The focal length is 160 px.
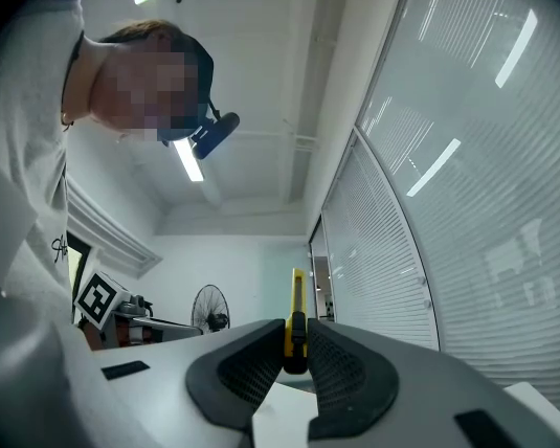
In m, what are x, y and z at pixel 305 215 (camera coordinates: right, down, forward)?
(0.493, -0.180, 3.092)

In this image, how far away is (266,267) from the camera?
2563 mm

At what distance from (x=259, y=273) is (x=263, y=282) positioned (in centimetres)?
15.7

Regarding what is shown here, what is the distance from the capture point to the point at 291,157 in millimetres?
2523

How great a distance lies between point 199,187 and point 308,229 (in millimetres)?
2313

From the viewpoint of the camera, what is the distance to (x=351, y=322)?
3.400 feet

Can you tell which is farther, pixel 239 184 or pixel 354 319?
pixel 239 184

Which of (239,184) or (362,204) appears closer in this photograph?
(362,204)

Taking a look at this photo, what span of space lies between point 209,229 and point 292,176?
6.317 feet

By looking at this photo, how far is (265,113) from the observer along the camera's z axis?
6.784 ft

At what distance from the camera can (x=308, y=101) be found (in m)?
1.942

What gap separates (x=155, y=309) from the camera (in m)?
2.114

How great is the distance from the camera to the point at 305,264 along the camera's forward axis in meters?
2.591

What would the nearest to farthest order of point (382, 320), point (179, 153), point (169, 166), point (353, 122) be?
1. point (382, 320)
2. point (353, 122)
3. point (179, 153)
4. point (169, 166)

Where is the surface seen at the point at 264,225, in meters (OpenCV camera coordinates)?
(-0.305, 0.029, 3.064)

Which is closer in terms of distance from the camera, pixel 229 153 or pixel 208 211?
pixel 229 153

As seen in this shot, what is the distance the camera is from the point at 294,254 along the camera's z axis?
2.687 m

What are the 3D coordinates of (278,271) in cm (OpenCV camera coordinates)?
(-2.4, 78.4, 252.6)

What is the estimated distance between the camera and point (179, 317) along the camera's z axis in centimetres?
207.9

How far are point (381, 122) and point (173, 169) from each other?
3.168m

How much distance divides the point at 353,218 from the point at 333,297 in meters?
0.850

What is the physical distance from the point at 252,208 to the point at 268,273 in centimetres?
142.7

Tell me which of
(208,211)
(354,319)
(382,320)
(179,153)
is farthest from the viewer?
(208,211)
